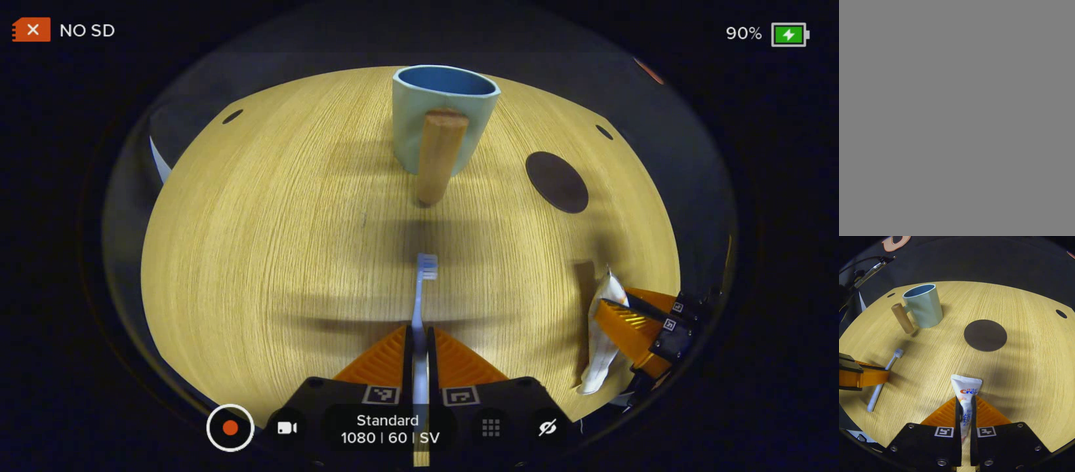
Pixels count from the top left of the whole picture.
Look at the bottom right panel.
<question>the dark round coaster located at (x=985, y=335) broader than 20cm
Reply YES or NO.</question>
<answer>NO.</answer>
<question>Which is closer: the pale blue cup located at (x=924, y=310), the white toothpaste tube located at (x=966, y=387)? Reply in plain English.</question>
<answer>I'd say the white toothpaste tube.</answer>
